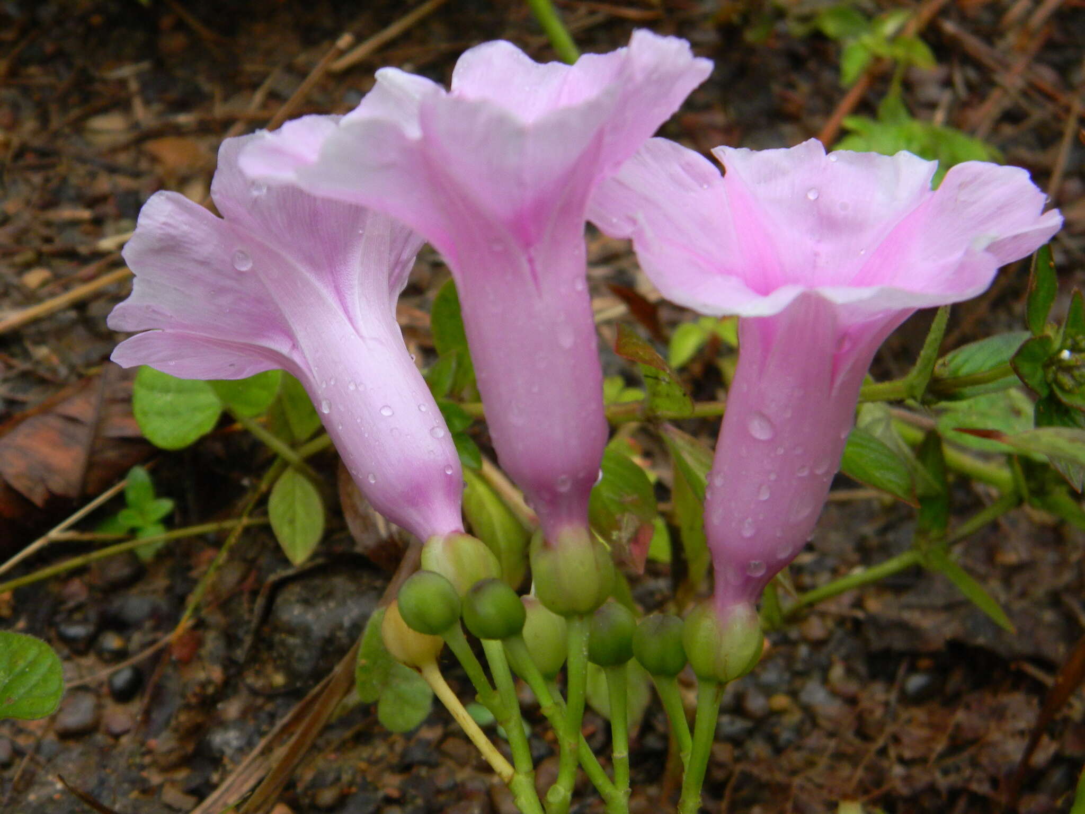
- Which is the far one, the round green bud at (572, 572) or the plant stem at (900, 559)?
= plant stem
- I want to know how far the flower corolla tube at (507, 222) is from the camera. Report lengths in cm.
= 17.1
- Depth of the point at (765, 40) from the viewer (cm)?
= 34.4
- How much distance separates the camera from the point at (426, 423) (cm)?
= 18.6
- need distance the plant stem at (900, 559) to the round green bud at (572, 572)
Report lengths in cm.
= 7.6
